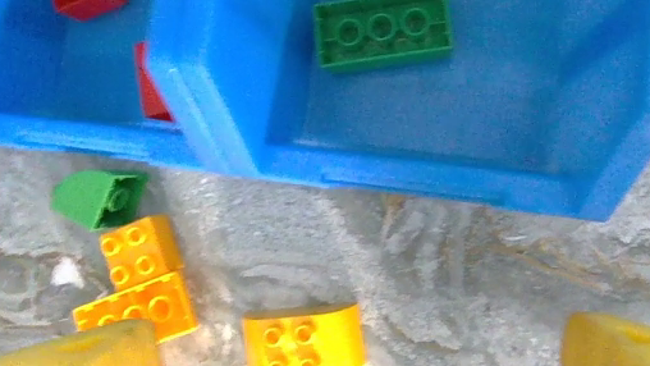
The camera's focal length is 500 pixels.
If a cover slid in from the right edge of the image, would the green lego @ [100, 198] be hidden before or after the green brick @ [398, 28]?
after

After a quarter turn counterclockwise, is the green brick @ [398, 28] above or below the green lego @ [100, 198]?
above

